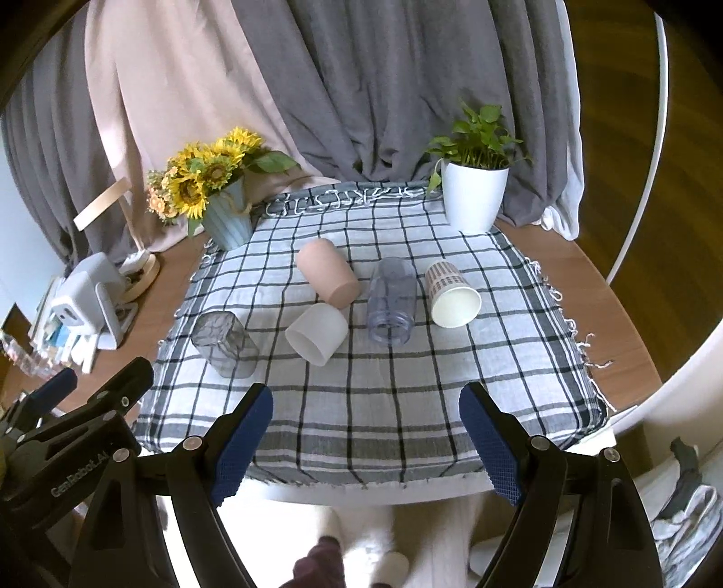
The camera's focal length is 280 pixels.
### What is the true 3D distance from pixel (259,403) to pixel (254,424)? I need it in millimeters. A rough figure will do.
9

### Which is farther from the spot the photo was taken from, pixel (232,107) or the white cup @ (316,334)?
pixel (232,107)

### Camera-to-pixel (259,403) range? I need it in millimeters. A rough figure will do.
96

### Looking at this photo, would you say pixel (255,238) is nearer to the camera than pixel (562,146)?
no

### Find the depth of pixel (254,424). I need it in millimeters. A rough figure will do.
90

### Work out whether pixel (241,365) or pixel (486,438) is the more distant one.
pixel (241,365)

